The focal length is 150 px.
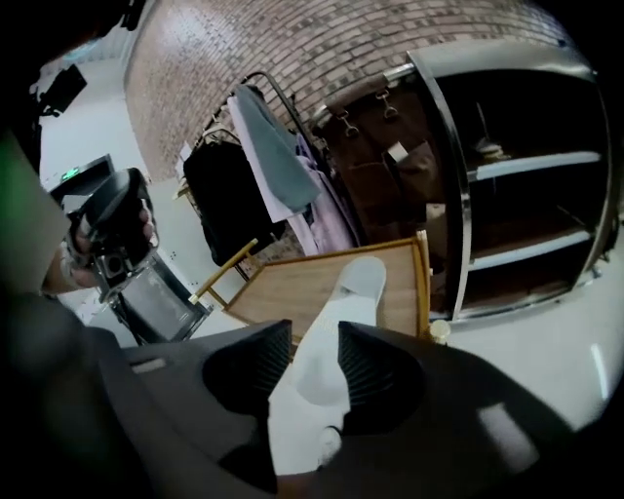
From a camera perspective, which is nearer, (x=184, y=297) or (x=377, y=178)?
(x=377, y=178)

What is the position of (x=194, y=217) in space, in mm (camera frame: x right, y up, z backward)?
(-1351, 359, -1388)

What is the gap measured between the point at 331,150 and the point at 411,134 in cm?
21.9

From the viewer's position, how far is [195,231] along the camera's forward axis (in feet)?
4.56

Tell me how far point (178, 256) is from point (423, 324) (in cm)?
199.1

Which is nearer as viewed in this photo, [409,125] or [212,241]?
[409,125]

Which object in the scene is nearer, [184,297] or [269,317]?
[269,317]

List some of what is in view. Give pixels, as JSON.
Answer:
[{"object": "slipper", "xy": [331, 332]}, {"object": "brick wall", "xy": [323, 40]}]

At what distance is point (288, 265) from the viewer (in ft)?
1.88

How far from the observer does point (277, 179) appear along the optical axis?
1.356 feet

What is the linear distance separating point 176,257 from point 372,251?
1.90 metres

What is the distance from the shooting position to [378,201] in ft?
1.23

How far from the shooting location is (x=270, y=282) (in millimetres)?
533

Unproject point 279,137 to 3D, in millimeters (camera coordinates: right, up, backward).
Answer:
(-97, 317, -354)

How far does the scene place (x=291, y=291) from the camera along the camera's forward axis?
0.43 m

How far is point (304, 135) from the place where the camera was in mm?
504

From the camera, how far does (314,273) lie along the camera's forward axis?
0.45 meters

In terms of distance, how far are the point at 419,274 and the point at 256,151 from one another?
0.53 meters
